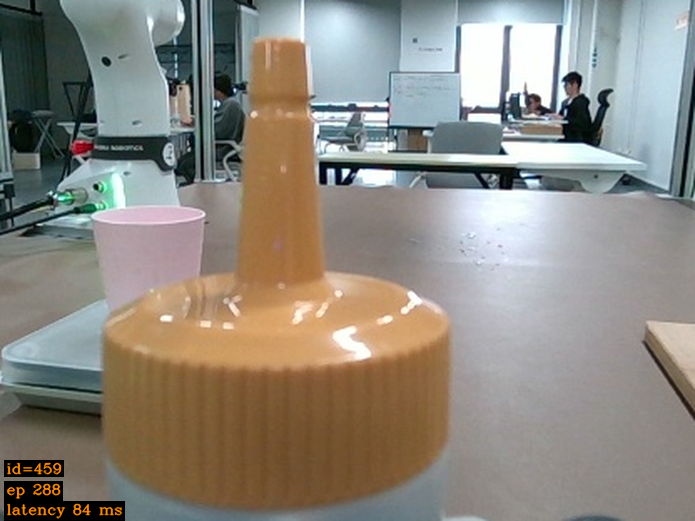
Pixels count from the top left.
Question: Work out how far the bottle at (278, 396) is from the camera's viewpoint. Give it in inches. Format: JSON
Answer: {"answer_in": 3.3}

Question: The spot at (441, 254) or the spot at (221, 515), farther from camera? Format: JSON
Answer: {"answer": "spot at (441, 254)"}

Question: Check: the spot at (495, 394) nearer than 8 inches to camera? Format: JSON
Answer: {"answer": false}

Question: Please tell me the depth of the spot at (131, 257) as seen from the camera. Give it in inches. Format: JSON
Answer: {"answer_in": 16.5}

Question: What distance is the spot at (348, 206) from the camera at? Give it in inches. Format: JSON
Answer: {"answer_in": 51.2}

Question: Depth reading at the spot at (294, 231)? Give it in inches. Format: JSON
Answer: {"answer_in": 4.0}

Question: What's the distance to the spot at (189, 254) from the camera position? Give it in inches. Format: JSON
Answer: {"answer_in": 17.2}

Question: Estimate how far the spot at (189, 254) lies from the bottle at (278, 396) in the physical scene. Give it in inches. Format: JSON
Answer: {"answer_in": 14.4}

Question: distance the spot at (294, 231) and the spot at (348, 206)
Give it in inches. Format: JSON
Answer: {"answer_in": 47.4}

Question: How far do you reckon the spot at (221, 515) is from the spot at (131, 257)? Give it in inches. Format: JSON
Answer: {"answer_in": 14.0}

